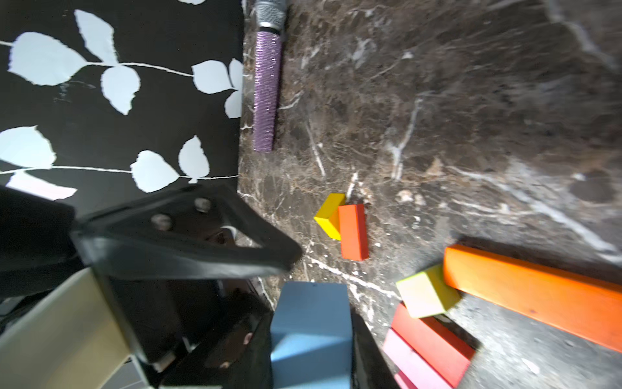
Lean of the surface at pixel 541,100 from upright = 90 deg
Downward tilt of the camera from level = 36 deg
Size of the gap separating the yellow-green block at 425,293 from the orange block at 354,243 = 57 mm
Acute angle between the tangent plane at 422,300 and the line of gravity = 90 deg
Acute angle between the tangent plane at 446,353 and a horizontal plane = 1 deg
